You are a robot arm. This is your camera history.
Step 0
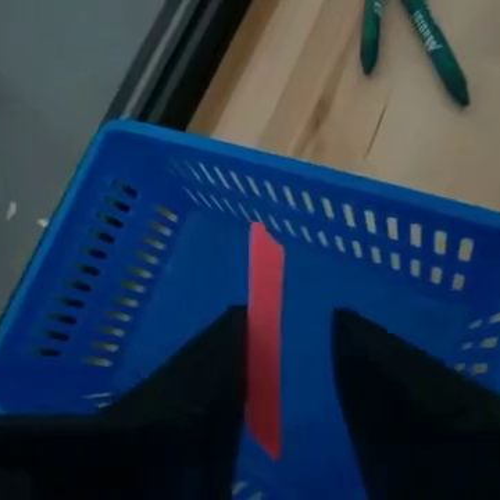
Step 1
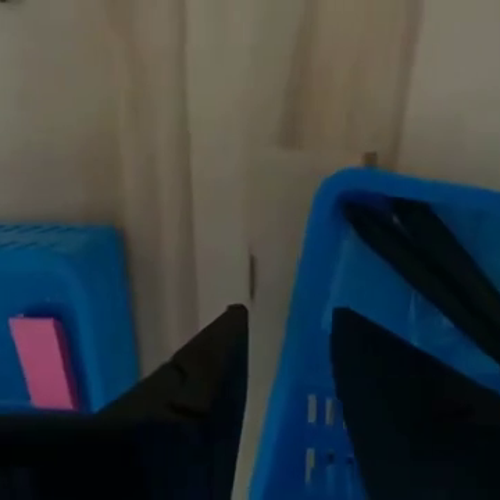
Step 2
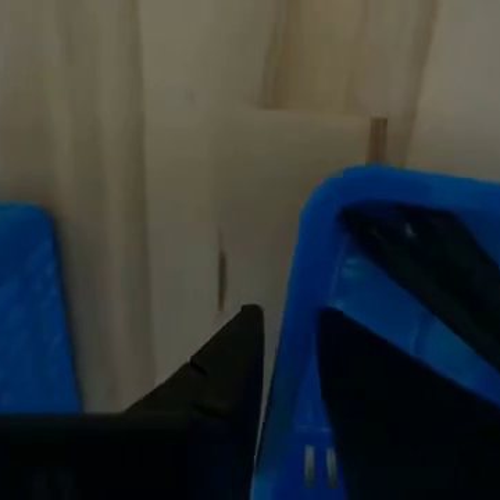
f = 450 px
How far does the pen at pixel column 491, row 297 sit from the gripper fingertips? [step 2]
5.3 cm
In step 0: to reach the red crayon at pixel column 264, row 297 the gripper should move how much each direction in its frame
Left: 0.8 cm, up: 1.1 cm and back: 0.3 cm
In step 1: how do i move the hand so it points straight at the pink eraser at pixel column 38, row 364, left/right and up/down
Left: 10.2 cm and down: 5.2 cm
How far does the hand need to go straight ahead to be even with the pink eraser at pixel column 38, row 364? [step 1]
6.3 cm
